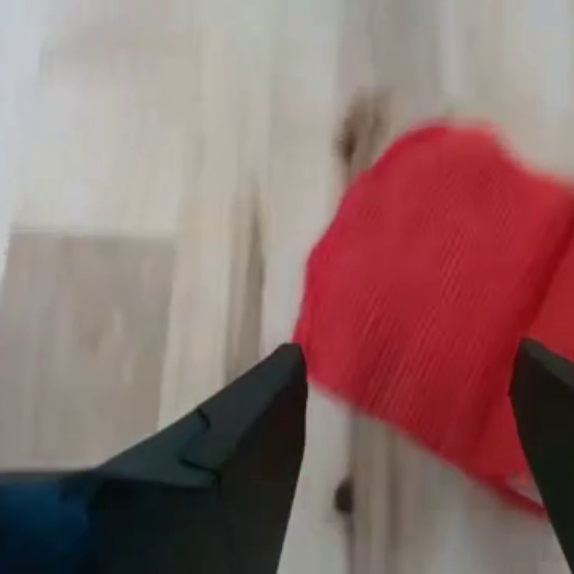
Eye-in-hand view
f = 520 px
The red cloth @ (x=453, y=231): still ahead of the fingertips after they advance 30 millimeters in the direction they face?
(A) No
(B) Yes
(B) Yes
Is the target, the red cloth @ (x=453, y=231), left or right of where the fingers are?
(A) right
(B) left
(A) right
